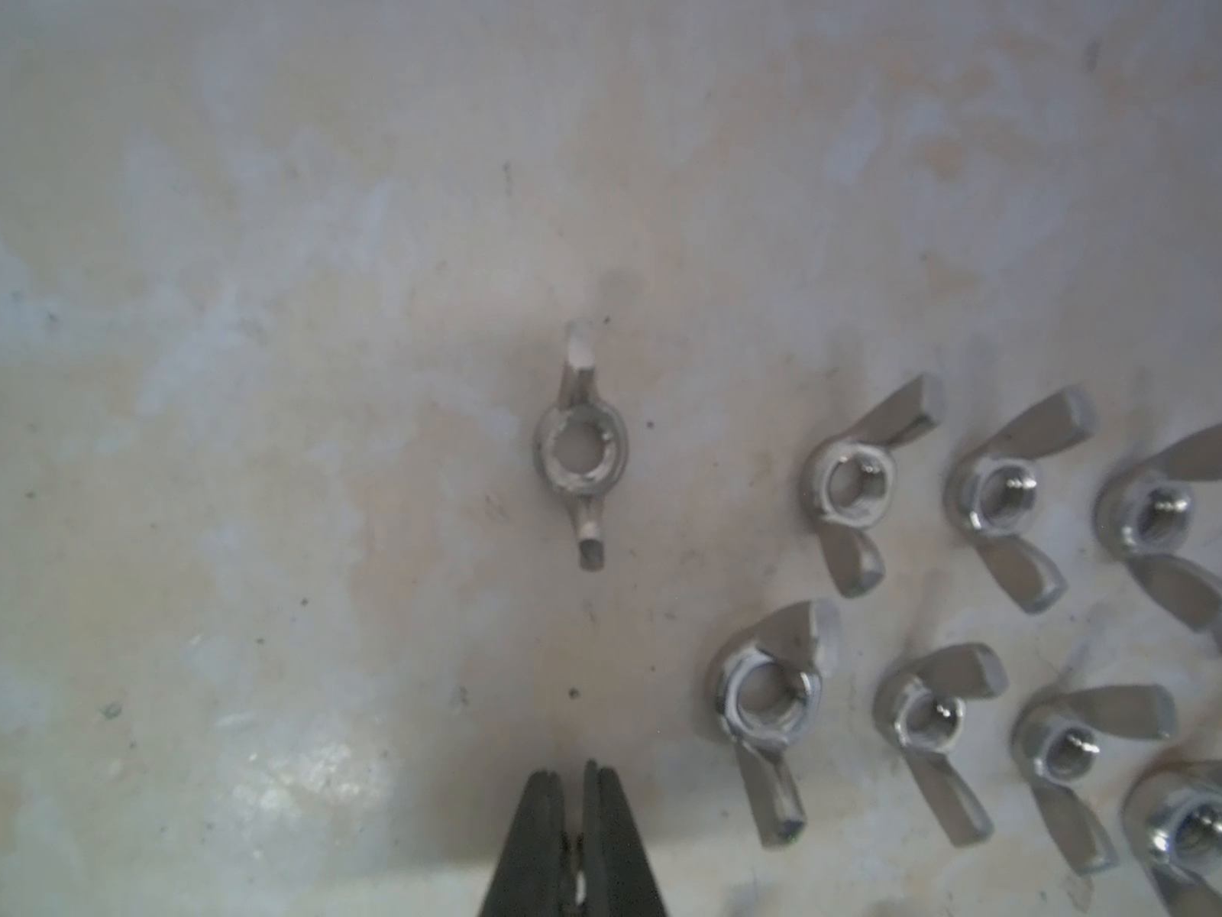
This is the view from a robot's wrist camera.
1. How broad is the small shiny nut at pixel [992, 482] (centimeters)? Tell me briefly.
Close to 1.6 cm.
